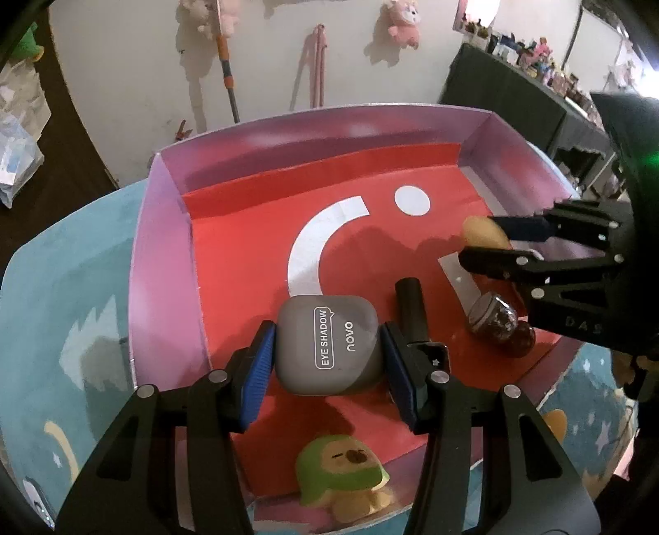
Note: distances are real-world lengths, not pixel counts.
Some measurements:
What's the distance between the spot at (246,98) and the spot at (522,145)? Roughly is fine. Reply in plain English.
Looks like 42 in.
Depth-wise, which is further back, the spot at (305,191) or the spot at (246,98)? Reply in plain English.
Probably the spot at (246,98).
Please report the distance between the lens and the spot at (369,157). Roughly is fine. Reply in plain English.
That's 8 in.
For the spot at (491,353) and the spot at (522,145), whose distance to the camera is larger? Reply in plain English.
The spot at (522,145).
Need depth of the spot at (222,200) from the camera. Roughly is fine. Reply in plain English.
I'd estimate 7 in.
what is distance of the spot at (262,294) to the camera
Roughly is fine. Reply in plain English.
That's 6 in.
